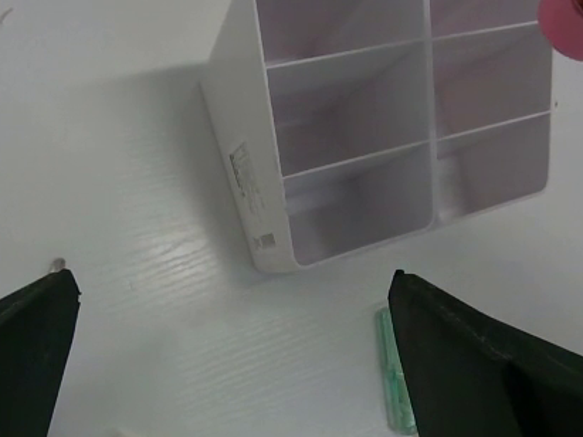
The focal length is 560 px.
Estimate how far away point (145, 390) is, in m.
0.328
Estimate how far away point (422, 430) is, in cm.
12.3
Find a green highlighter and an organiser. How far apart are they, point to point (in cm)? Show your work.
Green highlighter: at (400, 415), depth ≈ 37.3 cm
Organiser: at (375, 81), depth ≈ 34.0 cm
Difference across the image ≈ 21.8 cm
Depth difference = 37.3 − 34.0 = 3.3 cm
Total distance = √(difference across the image² + depth difference²) = √(21.8² + 3.3²) = 22.0 cm
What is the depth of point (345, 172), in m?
0.336
